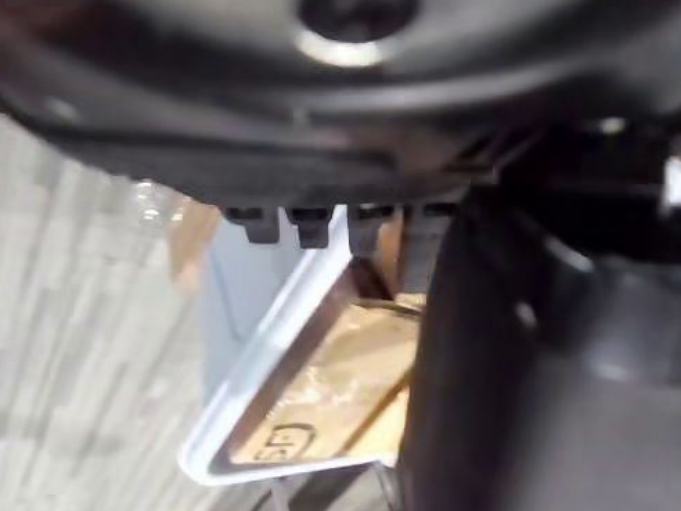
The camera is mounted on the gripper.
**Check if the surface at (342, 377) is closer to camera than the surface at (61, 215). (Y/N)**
Y

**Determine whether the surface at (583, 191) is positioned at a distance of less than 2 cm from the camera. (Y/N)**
N

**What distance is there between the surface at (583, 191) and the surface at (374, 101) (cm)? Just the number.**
2.6

